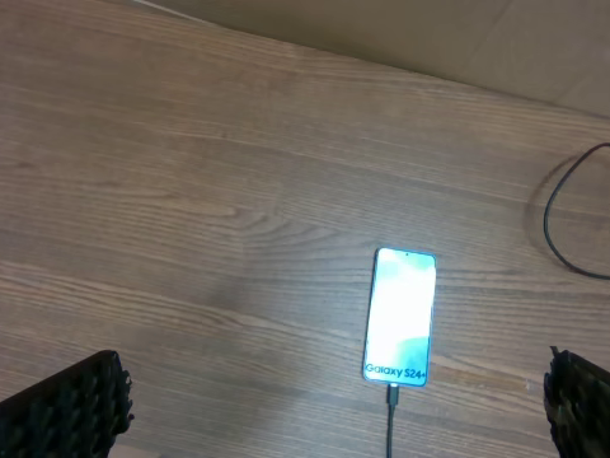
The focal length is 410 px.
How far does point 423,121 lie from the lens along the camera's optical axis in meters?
0.561

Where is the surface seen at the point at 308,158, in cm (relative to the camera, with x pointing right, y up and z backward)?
(0.5, 9.2, -53.9)

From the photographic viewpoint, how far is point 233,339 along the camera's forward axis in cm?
48.0

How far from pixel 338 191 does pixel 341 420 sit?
10.72 inches

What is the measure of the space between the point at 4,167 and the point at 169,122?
0.202 metres

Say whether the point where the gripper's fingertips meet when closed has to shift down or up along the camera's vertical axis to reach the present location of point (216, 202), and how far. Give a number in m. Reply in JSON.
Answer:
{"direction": "up", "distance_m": 0.066}

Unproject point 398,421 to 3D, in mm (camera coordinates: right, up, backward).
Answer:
(107, -220, -466)

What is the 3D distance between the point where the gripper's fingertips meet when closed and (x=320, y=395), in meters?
0.405

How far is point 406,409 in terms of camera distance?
1.540 feet

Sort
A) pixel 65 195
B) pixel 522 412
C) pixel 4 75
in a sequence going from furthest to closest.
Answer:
pixel 4 75
pixel 65 195
pixel 522 412

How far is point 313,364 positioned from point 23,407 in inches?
16.83

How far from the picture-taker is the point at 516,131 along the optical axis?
1.851ft

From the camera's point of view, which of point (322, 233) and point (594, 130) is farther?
point (594, 130)

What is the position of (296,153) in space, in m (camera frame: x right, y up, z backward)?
(-0.010, 0.098, -0.539)

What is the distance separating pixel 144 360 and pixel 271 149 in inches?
11.55

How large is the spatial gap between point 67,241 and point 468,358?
0.496 metres

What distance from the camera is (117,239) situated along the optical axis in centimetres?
50.1

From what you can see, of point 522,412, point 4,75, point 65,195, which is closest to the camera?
point 522,412

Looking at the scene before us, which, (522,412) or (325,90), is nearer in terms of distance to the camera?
(522,412)

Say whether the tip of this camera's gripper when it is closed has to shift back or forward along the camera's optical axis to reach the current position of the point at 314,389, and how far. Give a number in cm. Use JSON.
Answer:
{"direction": "forward", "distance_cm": 37.5}

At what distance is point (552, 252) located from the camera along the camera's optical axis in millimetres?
523

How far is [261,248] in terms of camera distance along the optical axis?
0.507 metres

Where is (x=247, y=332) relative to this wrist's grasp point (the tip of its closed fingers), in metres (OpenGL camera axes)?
(-0.070, -0.086, -0.387)

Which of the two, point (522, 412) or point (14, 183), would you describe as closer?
point (522, 412)

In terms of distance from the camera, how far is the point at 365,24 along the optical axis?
526 mm

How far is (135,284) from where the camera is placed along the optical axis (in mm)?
489

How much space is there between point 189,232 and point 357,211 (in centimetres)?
20.8
